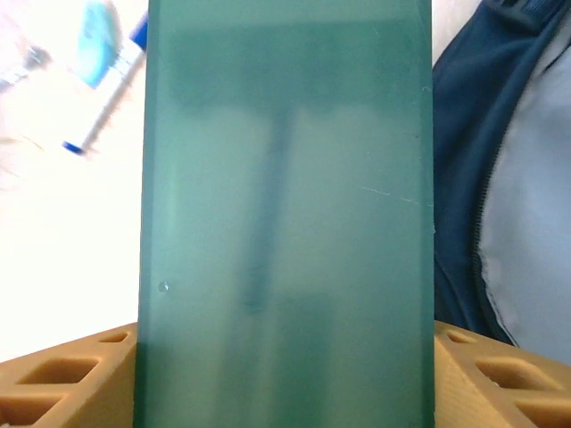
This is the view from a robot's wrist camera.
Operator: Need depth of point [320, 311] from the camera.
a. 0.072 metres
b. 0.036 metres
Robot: a
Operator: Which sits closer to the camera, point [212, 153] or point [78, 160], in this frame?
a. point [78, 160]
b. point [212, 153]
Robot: b
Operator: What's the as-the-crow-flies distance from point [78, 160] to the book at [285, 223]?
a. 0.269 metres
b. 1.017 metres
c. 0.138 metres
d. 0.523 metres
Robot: a
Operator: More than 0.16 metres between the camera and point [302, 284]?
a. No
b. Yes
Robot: a
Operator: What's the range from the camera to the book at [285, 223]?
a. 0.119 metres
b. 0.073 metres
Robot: b
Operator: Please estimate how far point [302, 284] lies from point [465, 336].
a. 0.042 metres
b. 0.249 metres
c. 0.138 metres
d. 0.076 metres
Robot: a
